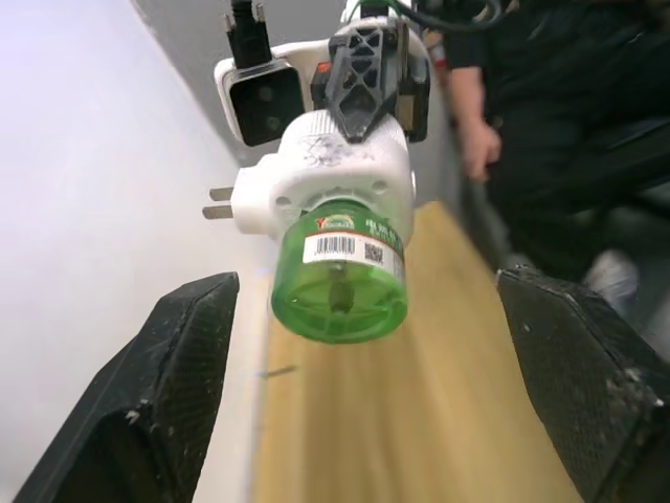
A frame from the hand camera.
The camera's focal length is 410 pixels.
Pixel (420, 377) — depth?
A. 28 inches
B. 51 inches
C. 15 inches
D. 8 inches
C
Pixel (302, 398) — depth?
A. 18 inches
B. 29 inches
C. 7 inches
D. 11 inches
A
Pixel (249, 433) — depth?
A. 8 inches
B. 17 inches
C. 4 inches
B
